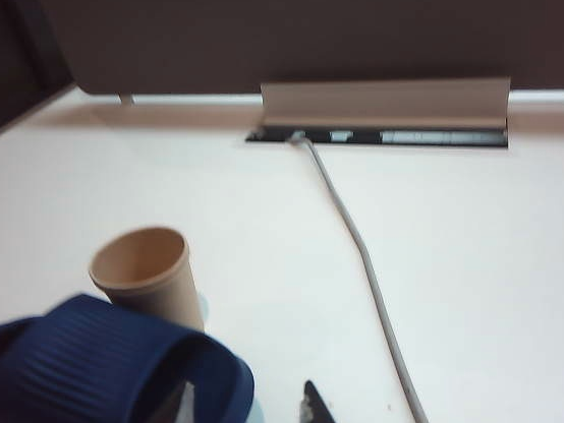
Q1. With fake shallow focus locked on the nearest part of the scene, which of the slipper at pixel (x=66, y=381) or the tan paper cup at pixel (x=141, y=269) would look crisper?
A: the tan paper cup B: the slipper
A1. B

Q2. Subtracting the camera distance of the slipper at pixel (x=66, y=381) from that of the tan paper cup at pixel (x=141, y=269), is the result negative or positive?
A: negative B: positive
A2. B

